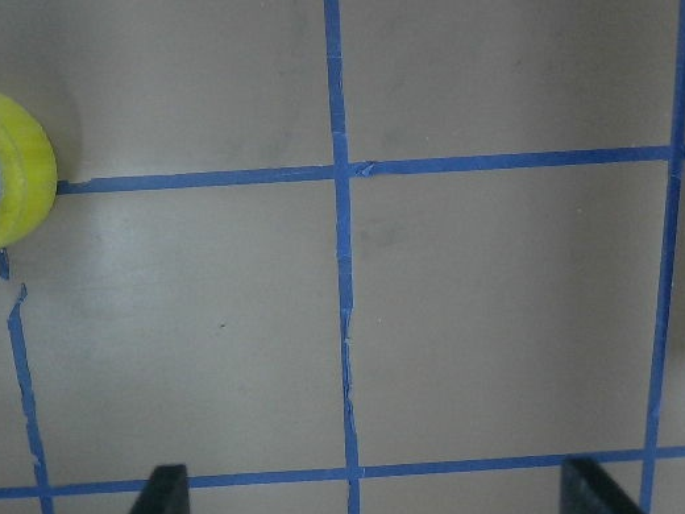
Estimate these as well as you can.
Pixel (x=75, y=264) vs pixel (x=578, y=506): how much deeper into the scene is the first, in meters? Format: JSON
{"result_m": 0.301}
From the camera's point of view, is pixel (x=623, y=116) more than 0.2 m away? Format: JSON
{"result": true}
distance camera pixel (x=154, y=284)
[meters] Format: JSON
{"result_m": 0.444}
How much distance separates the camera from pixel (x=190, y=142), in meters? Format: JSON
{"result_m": 0.420}
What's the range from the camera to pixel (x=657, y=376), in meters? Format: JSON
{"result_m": 0.482}
